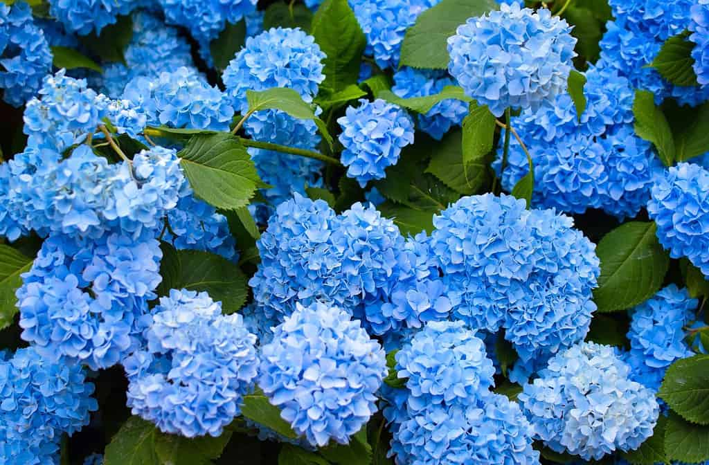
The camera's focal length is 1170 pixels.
**Given the green stem at (289, 150) and the blue blossom ball at (191, 366), return the one farther from the camera.**
The green stem.

**How long is the broad green leaf at (426, 99) at its longest point, in feet?**
0.5 feet.

**Can you estimate how wide the blue hydrangea flower at (516, 270) actually is, in feet?**
0.6 feet.

**Looking at the blue blossom ball at (191, 366), how wide is it, in feet?**
0.5 feet.

